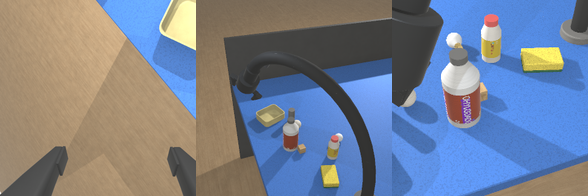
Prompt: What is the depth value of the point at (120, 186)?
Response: approximately 137.4 cm

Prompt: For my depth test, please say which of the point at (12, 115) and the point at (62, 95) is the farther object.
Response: the point at (12, 115)

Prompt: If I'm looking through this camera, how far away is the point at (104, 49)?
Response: approximately 110.5 cm

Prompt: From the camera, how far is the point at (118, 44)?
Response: approximately 103.2 cm

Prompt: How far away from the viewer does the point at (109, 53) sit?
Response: approximately 109.0 cm

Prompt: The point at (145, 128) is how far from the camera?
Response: approximately 106.9 cm

